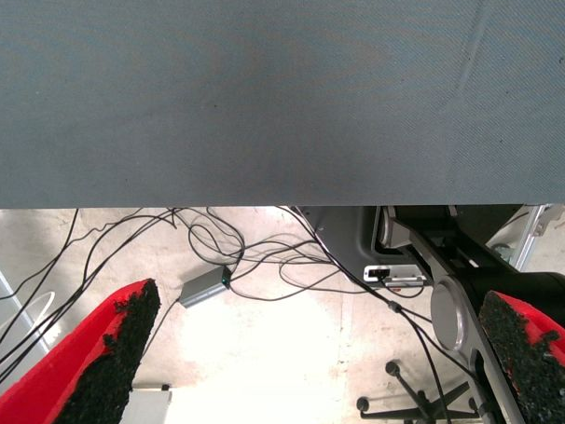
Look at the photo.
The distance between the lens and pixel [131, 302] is 0.083 meters.
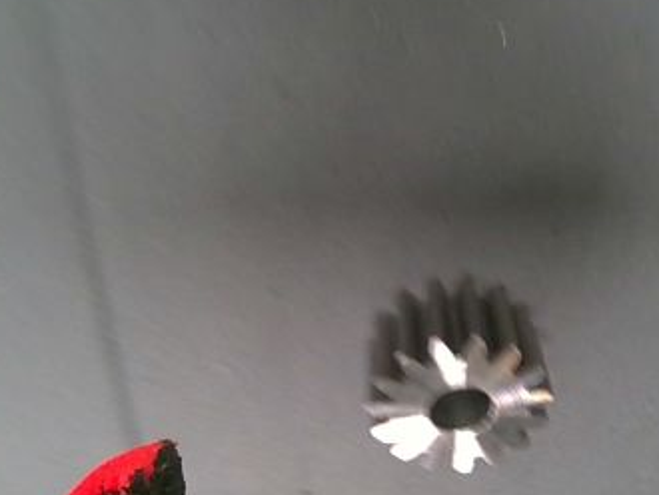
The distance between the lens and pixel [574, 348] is 0.189 meters.
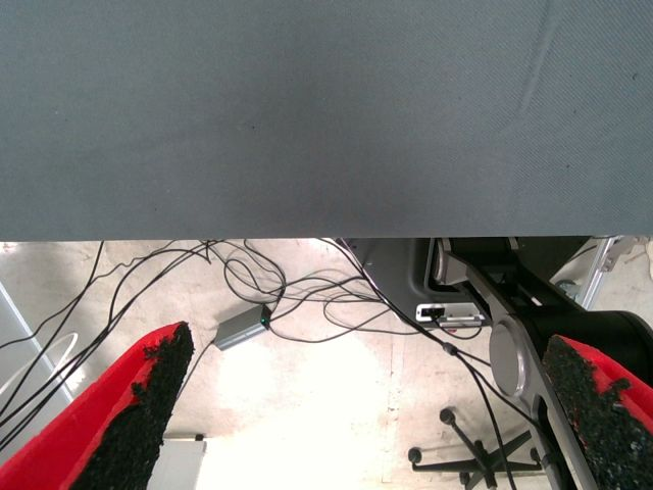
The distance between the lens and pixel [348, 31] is 0.168 meters.
